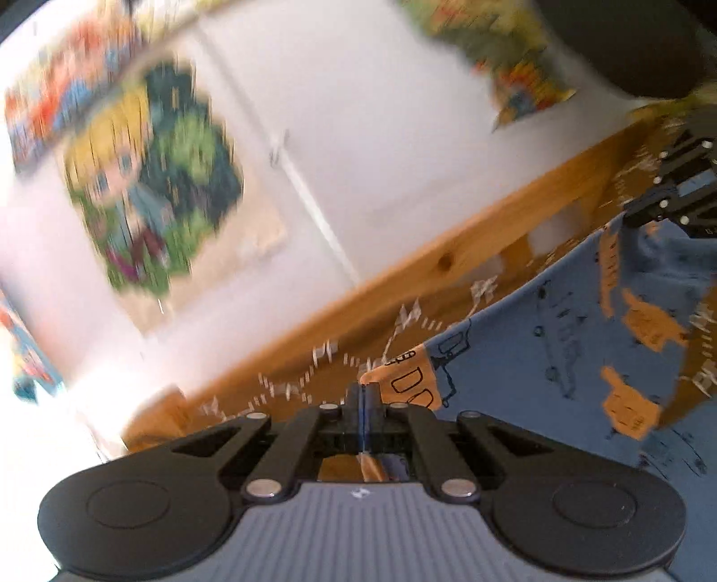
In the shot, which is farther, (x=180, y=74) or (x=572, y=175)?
(x=572, y=175)

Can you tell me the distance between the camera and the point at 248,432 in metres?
0.083

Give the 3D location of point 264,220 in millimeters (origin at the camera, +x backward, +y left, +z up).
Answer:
(-408, 126, 117)

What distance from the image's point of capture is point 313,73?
1.223ft

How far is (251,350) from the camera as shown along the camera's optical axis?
1.444 ft

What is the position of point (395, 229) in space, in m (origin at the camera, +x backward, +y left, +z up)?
(-0.442, -0.046, 0.110)

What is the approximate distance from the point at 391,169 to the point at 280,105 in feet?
0.584

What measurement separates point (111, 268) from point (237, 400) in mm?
278

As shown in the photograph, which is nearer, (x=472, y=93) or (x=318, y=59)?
(x=318, y=59)

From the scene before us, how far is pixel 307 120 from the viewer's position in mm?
388

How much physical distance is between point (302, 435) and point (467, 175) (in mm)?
461

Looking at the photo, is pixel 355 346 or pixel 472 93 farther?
pixel 472 93

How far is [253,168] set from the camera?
39.0 centimetres

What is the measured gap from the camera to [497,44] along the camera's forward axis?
0.397 metres

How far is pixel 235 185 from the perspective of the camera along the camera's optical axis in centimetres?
39.0

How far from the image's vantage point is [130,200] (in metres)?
0.362

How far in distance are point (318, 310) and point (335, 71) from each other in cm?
34.1

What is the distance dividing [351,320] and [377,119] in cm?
27.9

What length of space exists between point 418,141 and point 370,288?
0.226m

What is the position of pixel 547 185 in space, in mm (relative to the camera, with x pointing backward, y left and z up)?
(-399, -267, 179)

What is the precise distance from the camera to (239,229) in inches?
15.93
